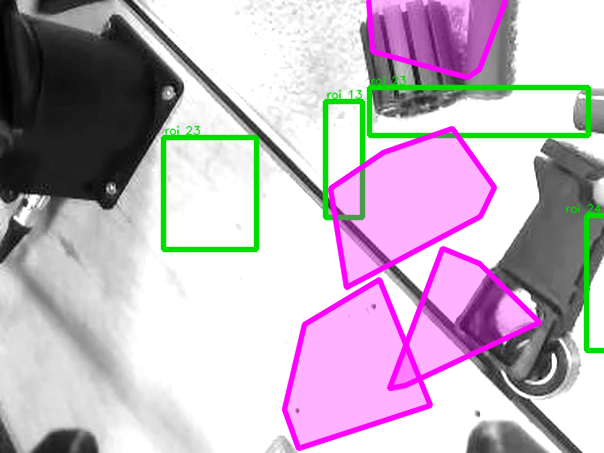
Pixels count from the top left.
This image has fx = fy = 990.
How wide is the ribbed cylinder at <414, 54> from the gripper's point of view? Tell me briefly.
Roughly 43 mm.
